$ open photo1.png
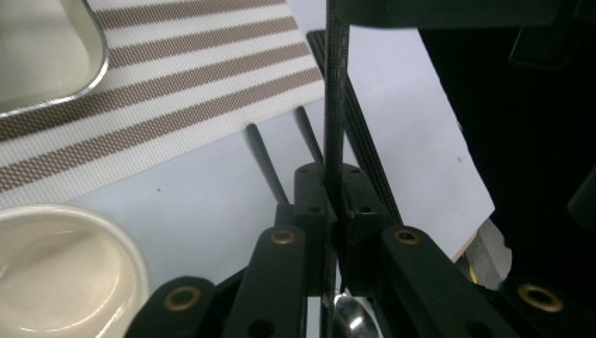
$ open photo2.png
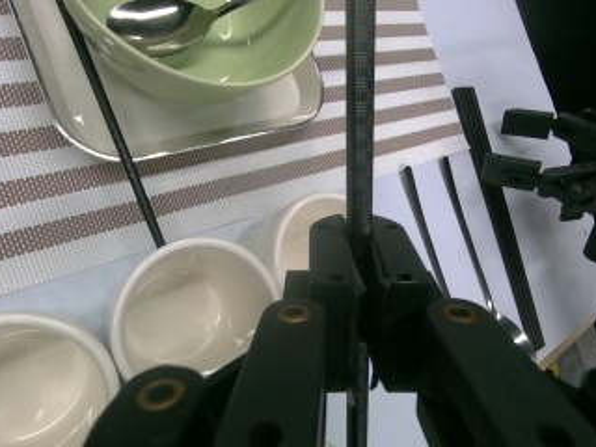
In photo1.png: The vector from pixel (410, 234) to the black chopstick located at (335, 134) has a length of 3 cm.
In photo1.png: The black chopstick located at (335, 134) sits 9 cm from the camera.
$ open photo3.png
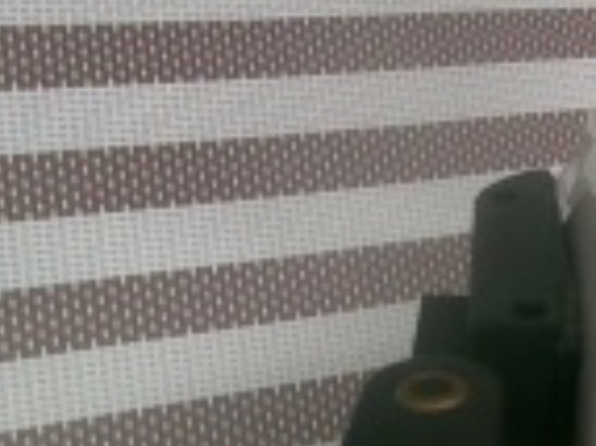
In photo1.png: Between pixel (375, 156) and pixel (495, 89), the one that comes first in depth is pixel (375, 156).
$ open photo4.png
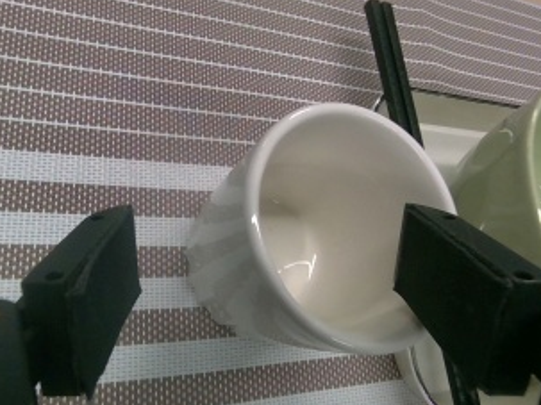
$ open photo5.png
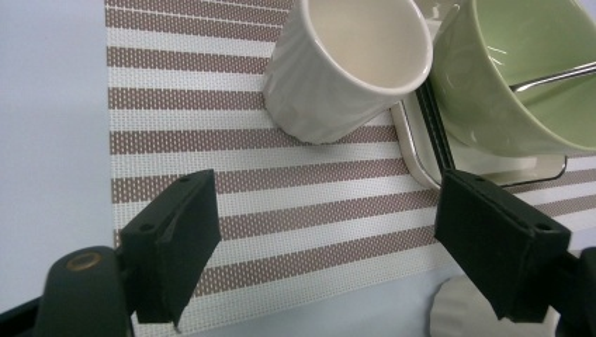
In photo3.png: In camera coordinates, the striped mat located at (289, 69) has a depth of 18 cm.
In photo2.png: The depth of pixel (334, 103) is 28 cm.
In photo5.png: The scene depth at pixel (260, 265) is 15 cm.
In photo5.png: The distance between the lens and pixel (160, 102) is 15 cm.
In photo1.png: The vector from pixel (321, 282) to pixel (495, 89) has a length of 41 cm.
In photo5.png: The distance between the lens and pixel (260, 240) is 15 cm.
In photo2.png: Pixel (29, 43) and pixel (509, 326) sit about 36 cm from each other.
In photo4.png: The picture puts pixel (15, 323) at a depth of 6 cm.
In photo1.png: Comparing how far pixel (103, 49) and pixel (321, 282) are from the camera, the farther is pixel (103, 49).
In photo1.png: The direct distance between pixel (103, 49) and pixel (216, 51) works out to 7 cm.
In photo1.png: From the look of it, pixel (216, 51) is 21 cm from the camera.
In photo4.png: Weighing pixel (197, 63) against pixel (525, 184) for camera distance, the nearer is pixel (525, 184).
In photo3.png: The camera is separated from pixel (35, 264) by 16 cm.
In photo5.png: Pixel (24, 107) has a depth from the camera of 13 cm.
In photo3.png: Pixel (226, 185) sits 17 cm from the camera.
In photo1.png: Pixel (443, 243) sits 31 cm from the camera.
